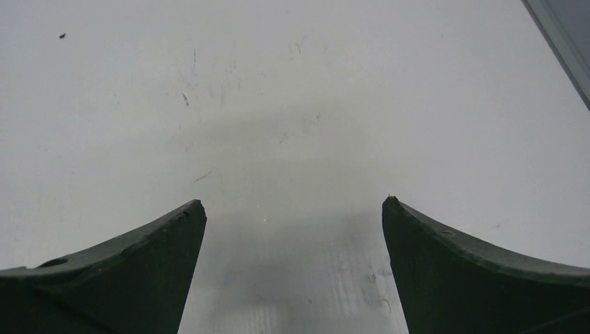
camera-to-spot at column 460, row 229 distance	0.186 meters
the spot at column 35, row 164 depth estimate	0.219 meters
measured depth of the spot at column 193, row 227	0.131 meters
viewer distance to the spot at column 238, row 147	0.212 meters
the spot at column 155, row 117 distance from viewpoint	0.225 meters
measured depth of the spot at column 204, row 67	0.236 meters
